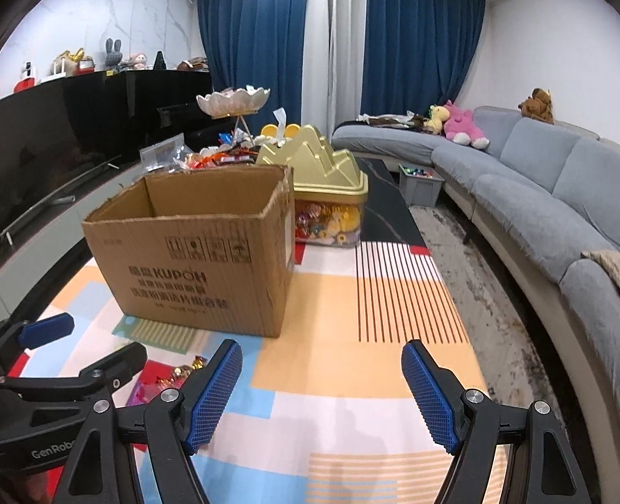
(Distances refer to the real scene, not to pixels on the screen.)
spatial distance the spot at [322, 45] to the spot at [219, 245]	102.4 in
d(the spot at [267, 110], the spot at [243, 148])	79.9 in
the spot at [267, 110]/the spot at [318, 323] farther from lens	The spot at [267, 110]
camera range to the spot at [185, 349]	10.1 in
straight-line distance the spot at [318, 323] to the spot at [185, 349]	6.3 in
